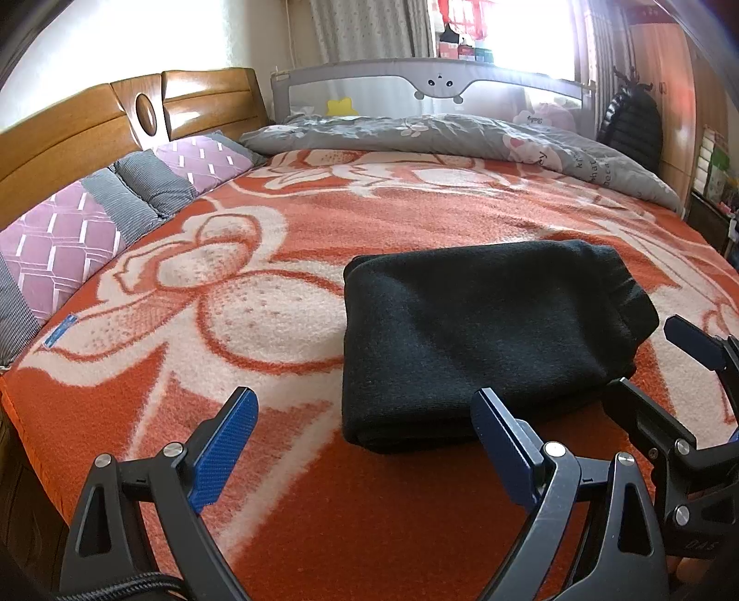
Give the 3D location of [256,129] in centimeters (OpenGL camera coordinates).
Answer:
(-60.3, 101.9, -129.4)

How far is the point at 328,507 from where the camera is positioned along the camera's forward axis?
0.139 metres

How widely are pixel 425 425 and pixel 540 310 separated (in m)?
0.112

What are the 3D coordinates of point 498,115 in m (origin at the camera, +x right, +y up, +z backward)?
(0.731, 1.052, -1.145)

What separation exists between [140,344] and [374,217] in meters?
0.396

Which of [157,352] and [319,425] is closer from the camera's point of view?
[319,425]

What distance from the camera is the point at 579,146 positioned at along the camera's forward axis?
30.01 inches

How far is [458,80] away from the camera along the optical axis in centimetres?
107.6

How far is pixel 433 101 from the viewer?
119.1 centimetres

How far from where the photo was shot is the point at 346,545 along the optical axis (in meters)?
0.119

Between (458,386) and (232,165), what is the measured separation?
108.3 centimetres

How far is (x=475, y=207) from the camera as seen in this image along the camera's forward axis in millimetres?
467

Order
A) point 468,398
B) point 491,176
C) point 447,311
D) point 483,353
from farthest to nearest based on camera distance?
point 491,176 > point 447,311 > point 483,353 > point 468,398

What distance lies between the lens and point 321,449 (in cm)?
17.3

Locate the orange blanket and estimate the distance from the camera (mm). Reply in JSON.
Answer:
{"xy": [277, 324], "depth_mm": 276}

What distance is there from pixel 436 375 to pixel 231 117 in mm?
1557

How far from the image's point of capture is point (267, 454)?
16.9 cm

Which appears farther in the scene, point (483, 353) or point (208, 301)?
point (208, 301)
